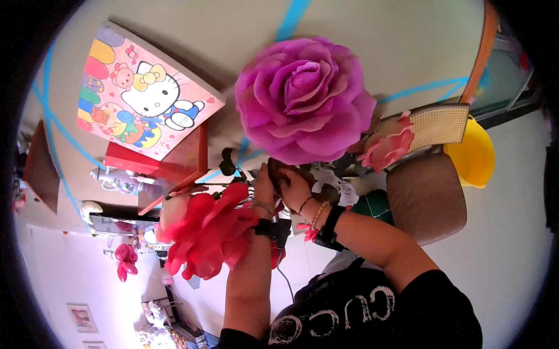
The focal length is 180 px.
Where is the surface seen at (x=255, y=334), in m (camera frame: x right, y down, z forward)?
(-0.050, 0.249, 0.224)

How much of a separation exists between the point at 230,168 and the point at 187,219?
0.364 meters

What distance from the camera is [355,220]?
11.93 inches

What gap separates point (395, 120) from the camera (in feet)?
1.206

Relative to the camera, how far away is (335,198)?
1.742 feet

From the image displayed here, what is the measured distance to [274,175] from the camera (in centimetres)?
44.8

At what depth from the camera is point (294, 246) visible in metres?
1.423

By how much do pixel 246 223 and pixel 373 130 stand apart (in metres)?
0.382

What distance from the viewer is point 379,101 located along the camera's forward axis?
1.416ft

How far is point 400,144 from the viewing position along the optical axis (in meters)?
0.332

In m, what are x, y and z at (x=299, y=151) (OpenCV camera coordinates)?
(0.020, -0.050, 0.247)

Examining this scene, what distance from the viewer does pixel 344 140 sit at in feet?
0.710

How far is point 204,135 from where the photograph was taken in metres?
0.328

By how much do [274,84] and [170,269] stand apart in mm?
293

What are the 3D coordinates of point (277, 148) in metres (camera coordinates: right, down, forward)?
(-0.011, -0.052, 0.241)

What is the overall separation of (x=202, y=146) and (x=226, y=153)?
0.819 feet
